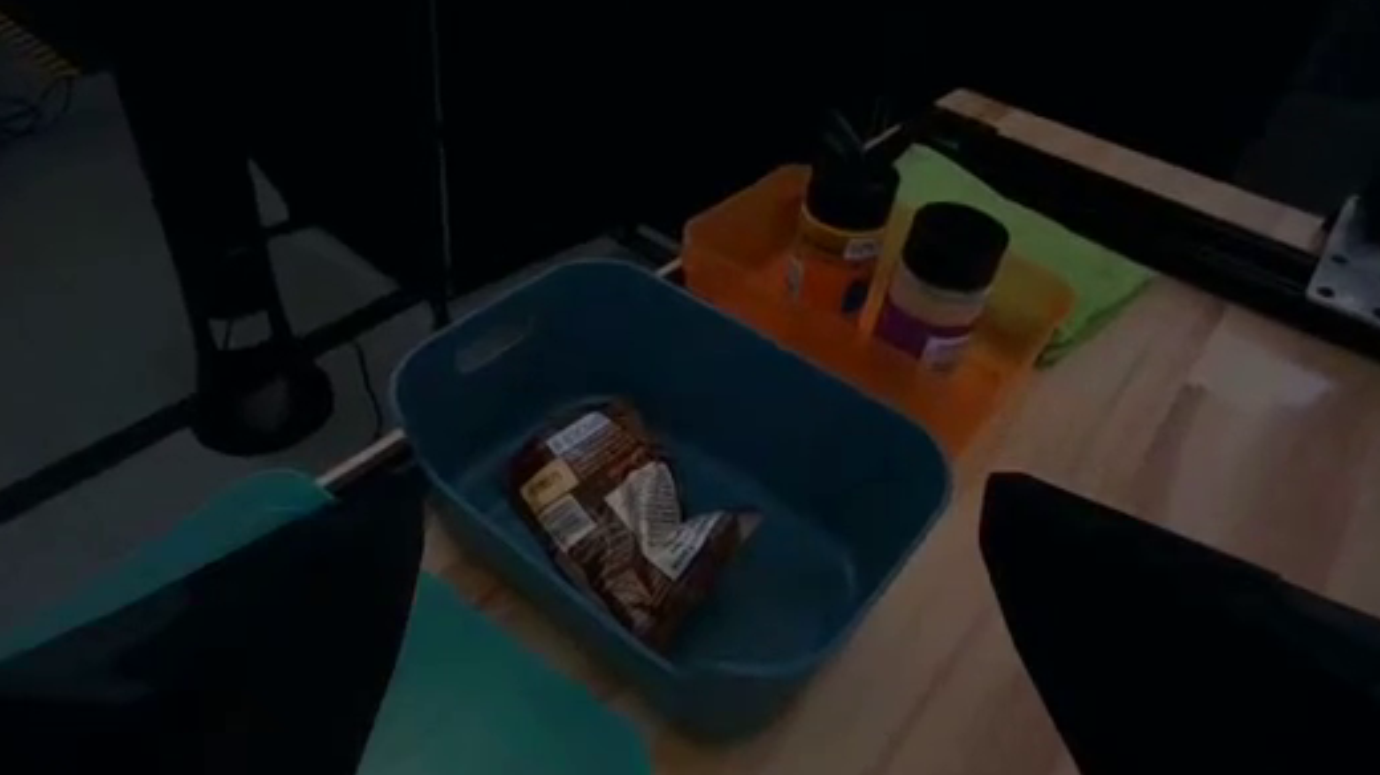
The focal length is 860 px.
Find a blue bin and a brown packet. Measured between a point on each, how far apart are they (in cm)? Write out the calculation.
Blue bin: at (842, 457), depth ≈ 37.6 cm
Brown packet: at (617, 508), depth ≈ 36.6 cm
Difference across the image ≈ 10.1 cm
Depth difference = 37.6 - 36.6 = 1.0 cm
Total distance = sqrt(difference across the image^2 + depth difference^2) = sqrt(10.1^2 + 1.0^2) = 10.1 cm
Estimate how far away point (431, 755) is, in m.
0.309
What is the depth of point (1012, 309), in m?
0.496
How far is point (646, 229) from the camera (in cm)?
215.8
